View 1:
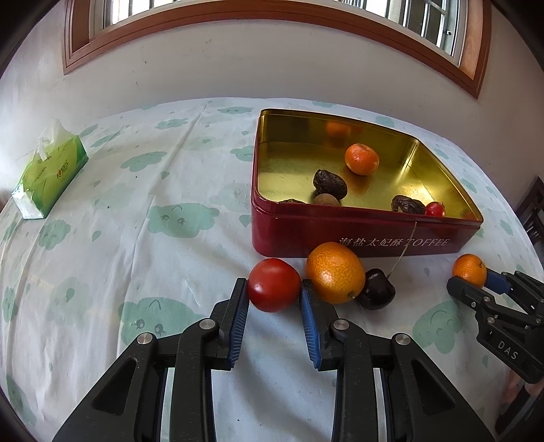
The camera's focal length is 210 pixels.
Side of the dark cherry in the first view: right.
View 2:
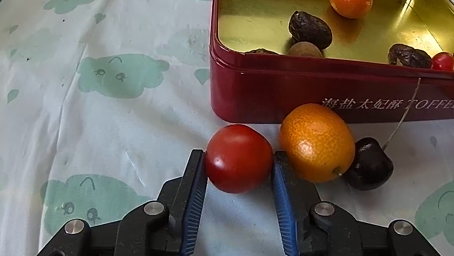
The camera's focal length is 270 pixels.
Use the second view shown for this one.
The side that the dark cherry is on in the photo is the right.
